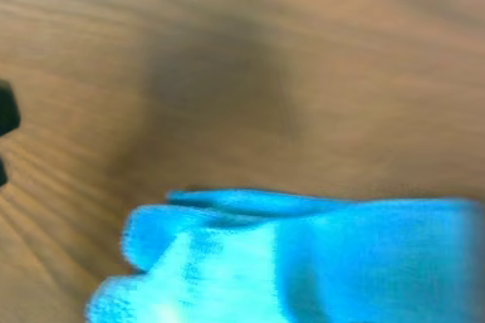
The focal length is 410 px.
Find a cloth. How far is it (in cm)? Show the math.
Pixel: (274, 269)
Edge pixels: (87, 310), (468, 314)
Size in pixels = sqrt((468 - 87)^2 + (314 - 310)^2) = 381 px
Physical size ≈ 16.4 cm
Distance from the camera = focal length * physical size / size in pixels = 410 * 16.4 / 381 = 17.6 cm
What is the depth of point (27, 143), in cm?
32.2
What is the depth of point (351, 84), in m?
0.226
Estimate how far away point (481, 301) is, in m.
0.169
